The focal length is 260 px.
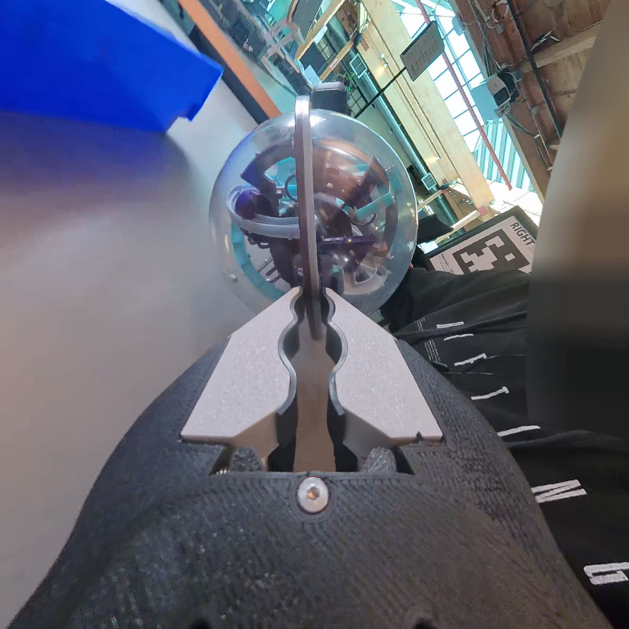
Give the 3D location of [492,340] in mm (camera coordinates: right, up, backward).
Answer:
(227, -33, -337)

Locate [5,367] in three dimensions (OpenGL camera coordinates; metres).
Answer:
(-0.144, -0.024, -0.123)

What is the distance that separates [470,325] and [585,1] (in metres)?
4.917

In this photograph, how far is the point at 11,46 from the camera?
157 mm

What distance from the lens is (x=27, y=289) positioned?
0.473ft

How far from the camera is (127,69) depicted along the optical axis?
221 millimetres

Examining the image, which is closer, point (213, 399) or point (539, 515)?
point (539, 515)

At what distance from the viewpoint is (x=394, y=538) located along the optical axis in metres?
0.045

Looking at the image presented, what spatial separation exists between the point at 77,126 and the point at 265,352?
0.294 m

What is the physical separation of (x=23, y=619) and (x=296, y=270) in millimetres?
137

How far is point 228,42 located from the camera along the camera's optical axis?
2.087 feet

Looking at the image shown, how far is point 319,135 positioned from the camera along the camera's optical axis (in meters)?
0.141

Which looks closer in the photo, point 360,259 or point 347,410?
point 347,410

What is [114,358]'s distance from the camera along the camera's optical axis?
159mm

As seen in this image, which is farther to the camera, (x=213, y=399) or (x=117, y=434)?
(x=117, y=434)

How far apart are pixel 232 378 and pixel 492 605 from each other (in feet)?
0.227

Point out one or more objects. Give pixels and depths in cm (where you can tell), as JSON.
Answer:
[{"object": "maze ball", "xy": [357, 218], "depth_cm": 15.3}, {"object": "blue bin", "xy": [85, 58], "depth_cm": 19.0}, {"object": "small metal ball", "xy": [234, 277], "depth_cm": 17.1}, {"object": "flat grey ring", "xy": [304, 190]}, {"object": "grey table", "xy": [85, 272], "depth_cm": 17.1}, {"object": "black-and-white marker card", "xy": [490, 252], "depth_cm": 81.0}]

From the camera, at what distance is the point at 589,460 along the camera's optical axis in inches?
8.63
